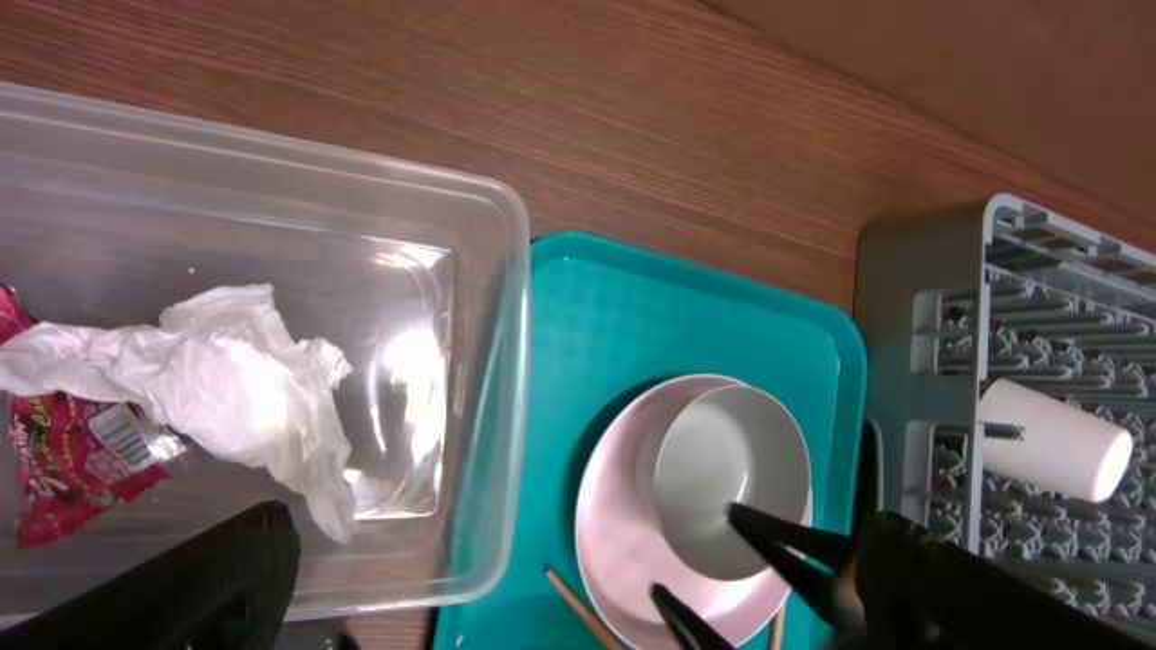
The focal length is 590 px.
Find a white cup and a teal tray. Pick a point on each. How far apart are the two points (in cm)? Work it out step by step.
White cup: at (1070, 457), depth ≈ 40.8 cm
Teal tray: at (643, 318), depth ≈ 40.8 cm
Gap across the image ≈ 31.6 cm
Depth gap = 40.8 − 40.8 = 0.0 cm
Total distance = √(gap across the image² + depth gap²) = √(31.6² + 0.0²) = 31.6 cm
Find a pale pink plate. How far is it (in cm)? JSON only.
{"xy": [627, 558], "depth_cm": 38.4}
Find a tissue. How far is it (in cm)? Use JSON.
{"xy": [219, 376], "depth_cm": 26.1}
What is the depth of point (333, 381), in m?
0.314
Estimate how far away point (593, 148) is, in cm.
40.5
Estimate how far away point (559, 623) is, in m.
0.368
